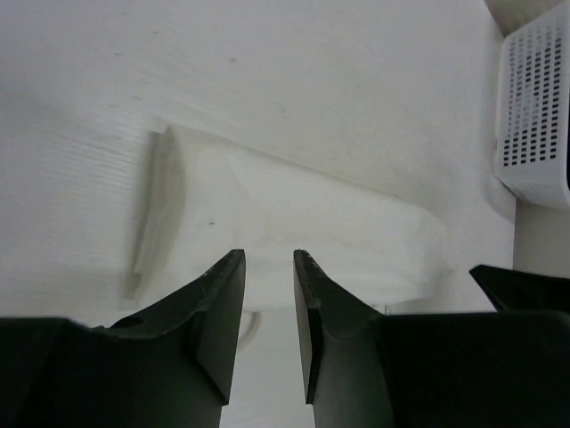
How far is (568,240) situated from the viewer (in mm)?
679

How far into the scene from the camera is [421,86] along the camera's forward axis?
42.9cm

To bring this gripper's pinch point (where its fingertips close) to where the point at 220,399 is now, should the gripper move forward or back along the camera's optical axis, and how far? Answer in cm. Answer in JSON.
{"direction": "back", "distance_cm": 5.4}

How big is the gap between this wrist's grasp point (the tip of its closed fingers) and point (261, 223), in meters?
0.092

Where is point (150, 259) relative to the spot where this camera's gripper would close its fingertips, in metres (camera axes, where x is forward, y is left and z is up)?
(0.053, 0.070, -0.007)

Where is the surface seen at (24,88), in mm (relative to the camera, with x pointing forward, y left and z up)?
(162, 120, 61)

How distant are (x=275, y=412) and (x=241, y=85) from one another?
0.248 metres

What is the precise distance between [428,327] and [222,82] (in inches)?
9.18

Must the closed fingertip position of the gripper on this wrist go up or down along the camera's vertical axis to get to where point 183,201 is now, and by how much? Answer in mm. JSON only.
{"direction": "up", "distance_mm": 27}

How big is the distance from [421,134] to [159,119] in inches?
13.21

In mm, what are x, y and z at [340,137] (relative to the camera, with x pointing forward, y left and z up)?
(321, -58, 75)

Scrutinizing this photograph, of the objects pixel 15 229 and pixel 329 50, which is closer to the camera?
pixel 15 229

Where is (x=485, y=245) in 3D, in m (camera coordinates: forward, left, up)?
(0.587, -0.354, -0.046)

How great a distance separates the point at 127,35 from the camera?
7.62 inches

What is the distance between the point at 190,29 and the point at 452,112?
0.412 metres

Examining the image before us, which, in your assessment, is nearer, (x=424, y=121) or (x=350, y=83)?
(x=350, y=83)

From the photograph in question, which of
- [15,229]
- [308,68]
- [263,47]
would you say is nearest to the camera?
[15,229]

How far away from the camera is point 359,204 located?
319 mm

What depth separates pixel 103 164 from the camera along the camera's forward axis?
0.609 feet

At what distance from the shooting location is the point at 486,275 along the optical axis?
35.9 cm

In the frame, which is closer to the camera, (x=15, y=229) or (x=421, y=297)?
(x=15, y=229)

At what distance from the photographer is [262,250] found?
242 millimetres

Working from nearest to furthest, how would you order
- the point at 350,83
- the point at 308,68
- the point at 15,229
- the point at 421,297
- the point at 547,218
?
the point at 15,229
the point at 308,68
the point at 350,83
the point at 421,297
the point at 547,218

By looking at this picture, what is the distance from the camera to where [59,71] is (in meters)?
0.172

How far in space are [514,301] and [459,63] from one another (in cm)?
35.4

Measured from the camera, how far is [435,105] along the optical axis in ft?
1.491

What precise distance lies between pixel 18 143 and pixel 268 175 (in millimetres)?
143
